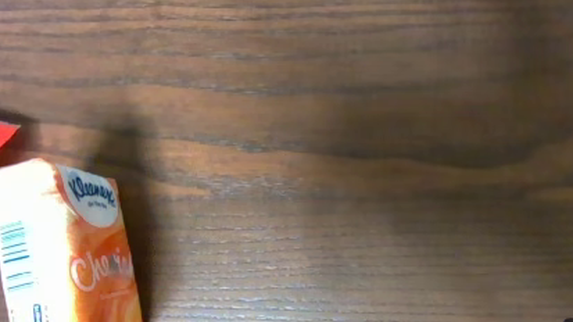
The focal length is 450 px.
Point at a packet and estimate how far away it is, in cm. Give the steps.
Position in the image: (61, 239)
Edges: (1, 270), (128, 246)
Size in the image = sqrt((128 - 1)^2 + (270 - 246)^2) = 129 px
Physical size ≈ 4.7 cm
Depth = focal length * physical size / size in the image = 450 * 4.7 / 129 = 16.4 cm
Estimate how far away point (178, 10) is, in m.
0.21
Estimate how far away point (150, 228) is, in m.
0.20
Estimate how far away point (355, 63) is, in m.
0.20
